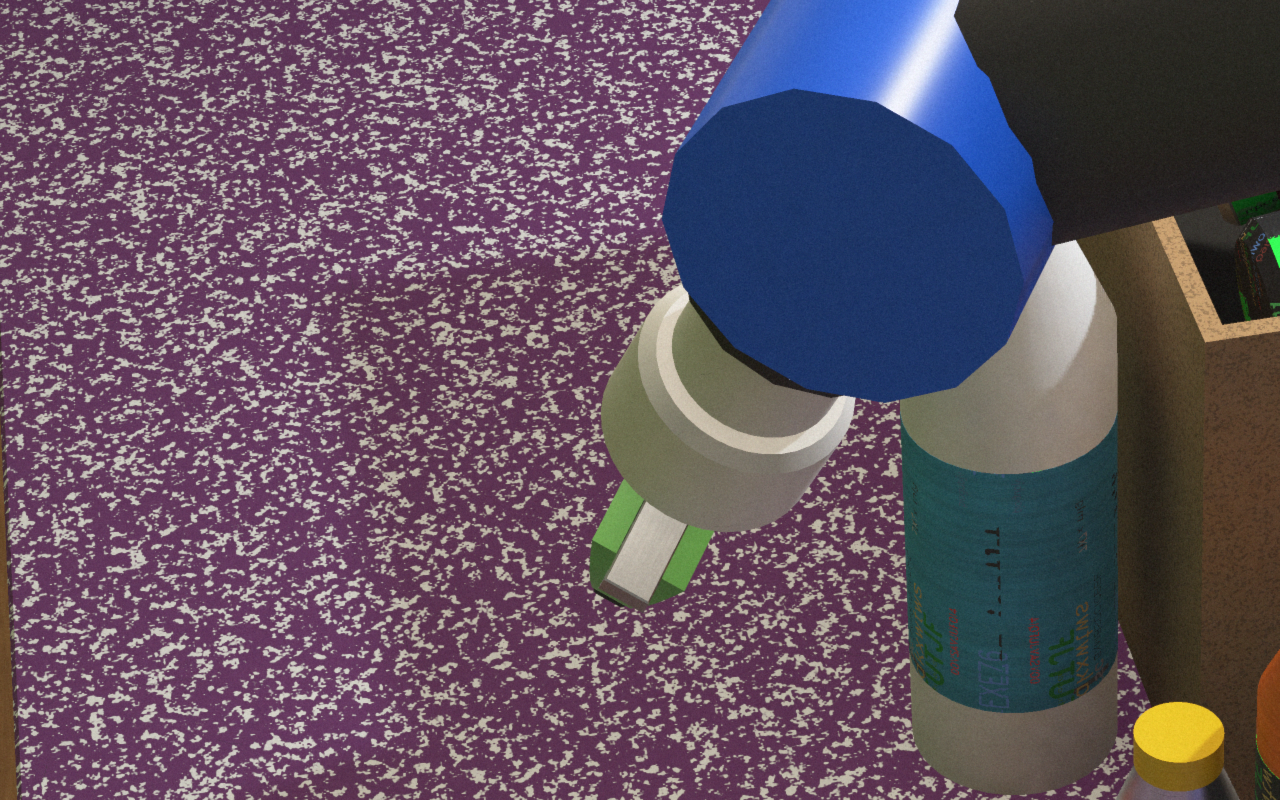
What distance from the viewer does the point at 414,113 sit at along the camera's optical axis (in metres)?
2.03

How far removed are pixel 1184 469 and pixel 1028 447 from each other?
5.5 cm

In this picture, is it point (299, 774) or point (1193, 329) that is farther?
point (299, 774)

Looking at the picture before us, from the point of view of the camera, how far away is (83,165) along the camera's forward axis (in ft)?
6.62

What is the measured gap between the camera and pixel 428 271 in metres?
1.94

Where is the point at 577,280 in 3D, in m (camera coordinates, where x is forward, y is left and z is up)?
(1.925, 0.026, 0.051)

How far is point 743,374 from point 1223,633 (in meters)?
0.42

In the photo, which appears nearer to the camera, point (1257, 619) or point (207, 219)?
point (1257, 619)

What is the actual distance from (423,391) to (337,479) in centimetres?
6.4

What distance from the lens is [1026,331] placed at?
1.54 meters

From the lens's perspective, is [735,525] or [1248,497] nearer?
[735,525]

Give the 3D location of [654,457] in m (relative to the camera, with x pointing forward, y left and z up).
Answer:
(1.242, -0.004, -0.016)

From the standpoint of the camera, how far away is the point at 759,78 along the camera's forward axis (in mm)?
1106

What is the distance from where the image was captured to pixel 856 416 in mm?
1838

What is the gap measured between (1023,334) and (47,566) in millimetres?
455

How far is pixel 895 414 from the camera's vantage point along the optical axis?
1.84m

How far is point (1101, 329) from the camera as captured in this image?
5.101ft
